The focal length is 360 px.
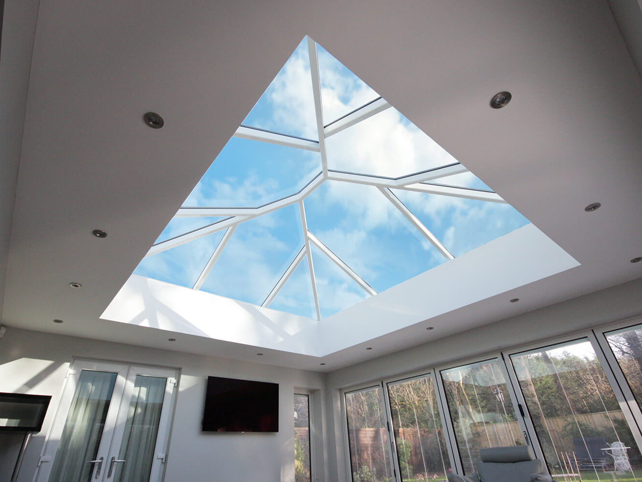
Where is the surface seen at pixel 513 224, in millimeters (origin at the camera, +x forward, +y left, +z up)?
(4437, -2338, 195)

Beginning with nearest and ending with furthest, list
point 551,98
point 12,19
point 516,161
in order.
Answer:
point 12,19 → point 551,98 → point 516,161

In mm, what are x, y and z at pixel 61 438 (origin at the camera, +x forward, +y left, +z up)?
(4755, 3485, -2653)

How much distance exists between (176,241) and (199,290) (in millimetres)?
1065

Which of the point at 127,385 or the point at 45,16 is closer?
the point at 45,16

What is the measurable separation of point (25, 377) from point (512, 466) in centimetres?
624

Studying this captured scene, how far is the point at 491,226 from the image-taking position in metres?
4.55

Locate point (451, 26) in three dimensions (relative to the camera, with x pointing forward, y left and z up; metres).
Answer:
(1.73, -0.62, 1.02)

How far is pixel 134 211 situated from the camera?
2.71 meters

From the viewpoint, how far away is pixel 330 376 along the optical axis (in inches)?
307

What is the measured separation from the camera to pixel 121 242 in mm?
3049

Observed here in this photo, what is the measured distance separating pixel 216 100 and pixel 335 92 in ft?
5.45

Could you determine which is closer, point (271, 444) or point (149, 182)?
point (149, 182)

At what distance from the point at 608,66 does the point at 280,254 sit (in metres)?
4.47

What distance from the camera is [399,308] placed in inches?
214

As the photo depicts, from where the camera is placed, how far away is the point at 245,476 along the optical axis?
5896 millimetres

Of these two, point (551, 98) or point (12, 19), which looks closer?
point (12, 19)

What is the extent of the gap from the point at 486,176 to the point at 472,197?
152 cm

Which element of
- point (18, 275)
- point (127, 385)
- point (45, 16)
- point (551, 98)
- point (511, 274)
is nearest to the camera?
point (45, 16)

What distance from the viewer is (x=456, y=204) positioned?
4400 millimetres

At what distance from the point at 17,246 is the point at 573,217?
4.74 meters

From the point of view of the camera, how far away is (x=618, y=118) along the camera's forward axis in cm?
229

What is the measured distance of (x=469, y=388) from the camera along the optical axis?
558cm
